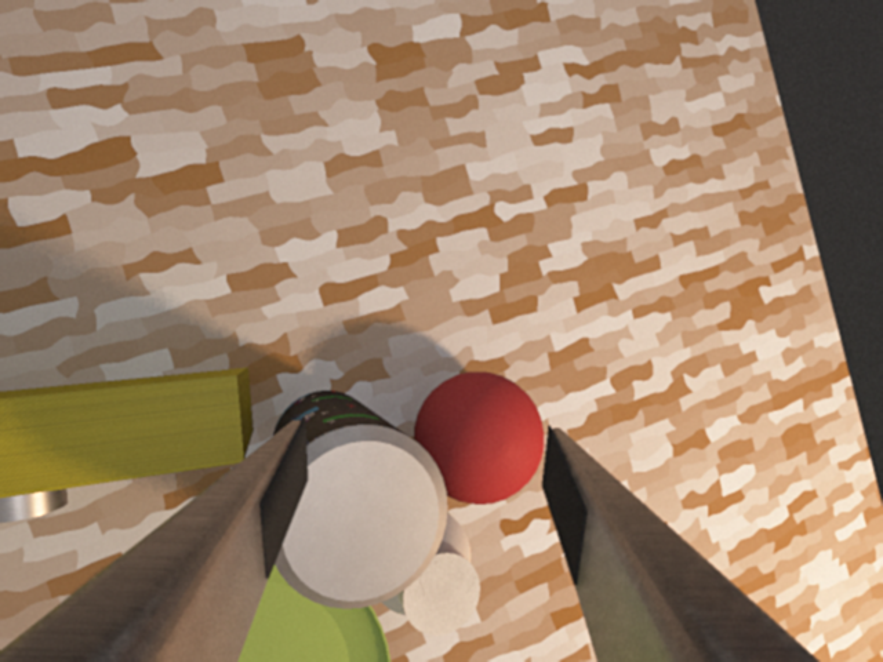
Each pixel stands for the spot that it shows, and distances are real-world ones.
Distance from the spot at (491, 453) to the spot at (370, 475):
10 cm
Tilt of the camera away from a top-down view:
17 degrees
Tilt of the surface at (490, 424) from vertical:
67 degrees
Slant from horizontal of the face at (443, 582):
0 degrees
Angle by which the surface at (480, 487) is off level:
40 degrees
